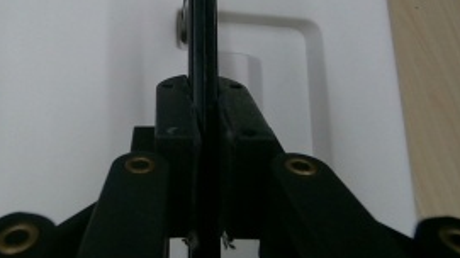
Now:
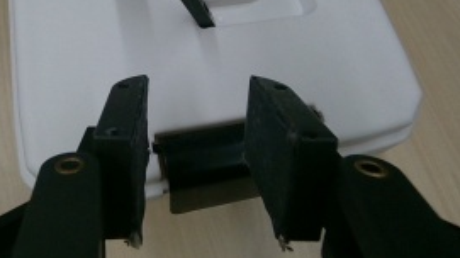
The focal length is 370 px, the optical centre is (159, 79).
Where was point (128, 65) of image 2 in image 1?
[161, 71]
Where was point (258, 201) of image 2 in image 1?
hidden
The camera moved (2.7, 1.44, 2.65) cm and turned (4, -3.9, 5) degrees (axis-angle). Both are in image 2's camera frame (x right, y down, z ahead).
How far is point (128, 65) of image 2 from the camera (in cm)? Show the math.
Match in image 1: (161, 71)
Lens distortion: small
With the camera's turn undone = (161, 71) rotated by (-4, 3.9, -5) degrees = (187, 96)
Disparity in x = 187 - 128 = 59 px
Pixels from centre = 187 - 159 = 28 px
Depth = (focal length * move right - pixels from centre * move ahead) / disparity = (370 * 2.7 - 28 * 2.65) / 59 = (999 - 74.2) / 59 = 924.8 / 59 = 15.7 cm
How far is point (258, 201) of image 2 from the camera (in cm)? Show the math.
Match in image 1: hidden, so can't triangulate
Estimated depth ~ 27.9 cm
